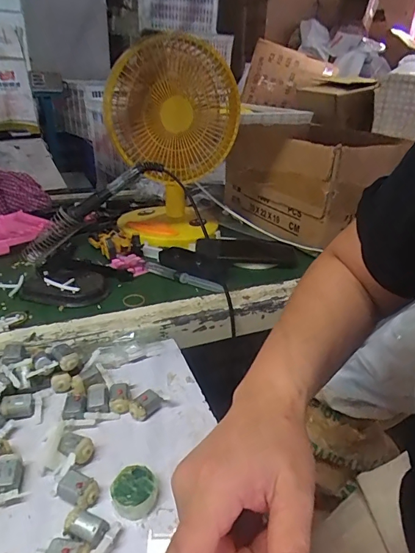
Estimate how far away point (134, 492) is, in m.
0.286
